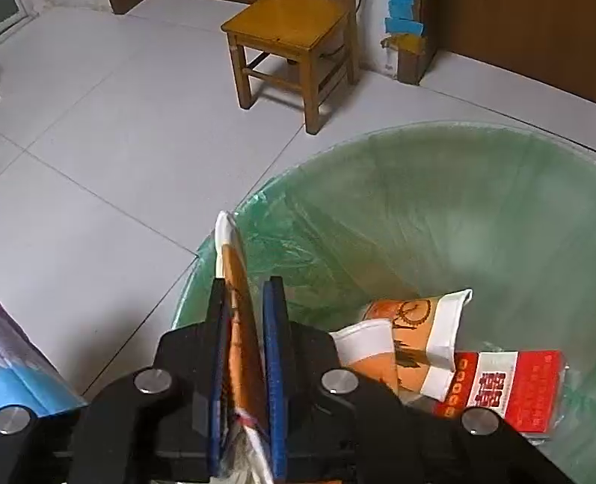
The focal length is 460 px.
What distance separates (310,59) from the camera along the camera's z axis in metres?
0.975

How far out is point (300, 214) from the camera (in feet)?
0.712

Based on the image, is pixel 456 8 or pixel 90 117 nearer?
pixel 456 8

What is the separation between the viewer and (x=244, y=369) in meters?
0.089

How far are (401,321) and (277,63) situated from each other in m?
1.143

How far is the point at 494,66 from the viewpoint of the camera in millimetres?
1254

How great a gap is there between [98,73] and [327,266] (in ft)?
4.983

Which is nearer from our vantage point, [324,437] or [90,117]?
[324,437]

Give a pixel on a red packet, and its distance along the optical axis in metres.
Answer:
(508,390), 0.256 metres

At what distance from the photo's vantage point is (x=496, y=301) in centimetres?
27.3

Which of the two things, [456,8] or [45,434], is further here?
[456,8]

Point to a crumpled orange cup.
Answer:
(404, 334)

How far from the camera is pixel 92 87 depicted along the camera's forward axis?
54.88 inches

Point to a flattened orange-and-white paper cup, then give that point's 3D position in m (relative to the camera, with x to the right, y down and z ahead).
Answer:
(238, 338), at (-0.012, 0.021, 0.095)

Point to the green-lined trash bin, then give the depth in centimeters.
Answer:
[508,188], 22.7 centimeters

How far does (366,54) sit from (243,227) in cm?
119.3

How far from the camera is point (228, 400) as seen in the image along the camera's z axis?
0.083m

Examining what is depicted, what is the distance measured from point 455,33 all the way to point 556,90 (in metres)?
0.363

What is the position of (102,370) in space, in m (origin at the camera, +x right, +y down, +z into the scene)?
(-0.391, 0.277, 0.864)

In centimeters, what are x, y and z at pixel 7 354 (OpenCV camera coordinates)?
(-12.5, 5.5, 17.0)

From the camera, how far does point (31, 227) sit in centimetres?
107.9
